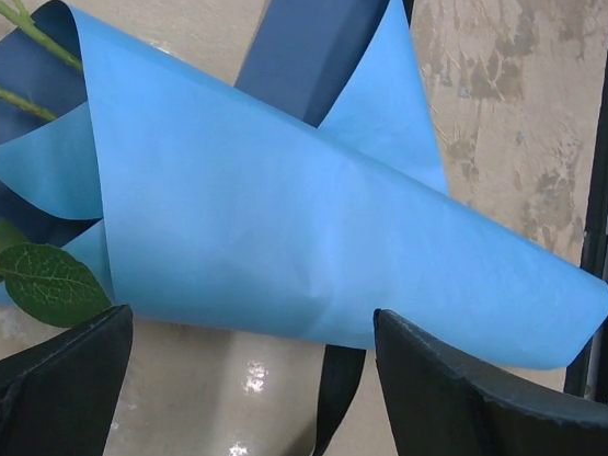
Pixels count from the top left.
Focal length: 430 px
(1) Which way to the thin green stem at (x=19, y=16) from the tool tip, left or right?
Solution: Going by the photo, left.
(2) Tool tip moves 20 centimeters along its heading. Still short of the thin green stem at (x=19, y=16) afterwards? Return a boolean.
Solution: false
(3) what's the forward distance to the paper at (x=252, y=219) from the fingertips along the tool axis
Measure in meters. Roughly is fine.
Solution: 0.04 meters along the approach axis.
